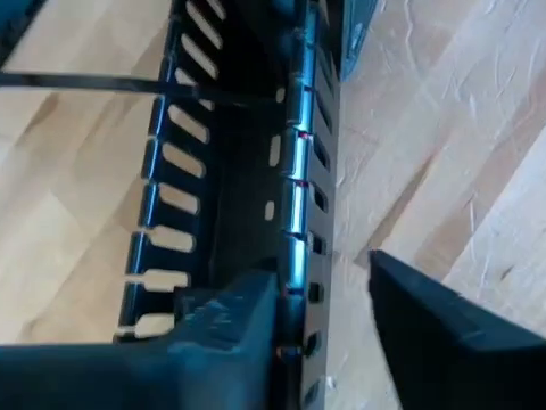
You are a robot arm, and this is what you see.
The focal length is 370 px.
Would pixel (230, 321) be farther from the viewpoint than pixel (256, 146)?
No.
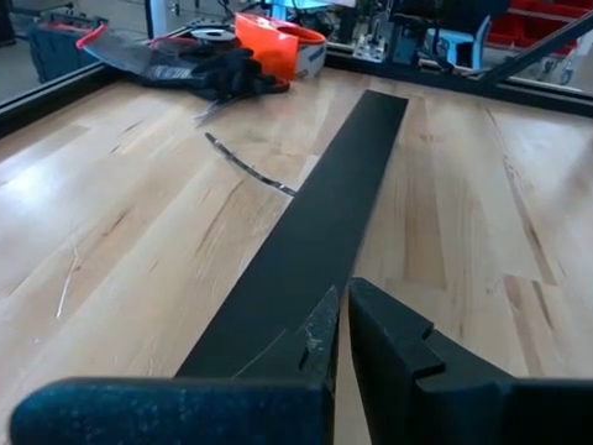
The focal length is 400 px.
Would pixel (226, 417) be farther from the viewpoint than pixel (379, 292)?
No.
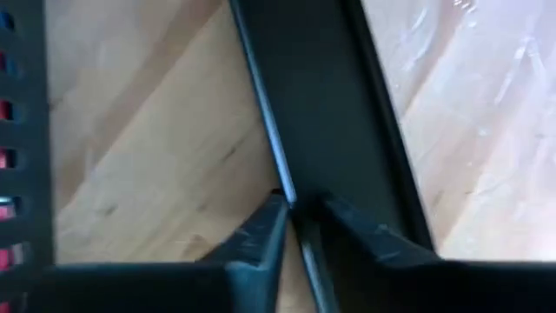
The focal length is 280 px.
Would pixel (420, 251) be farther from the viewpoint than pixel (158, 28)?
No.
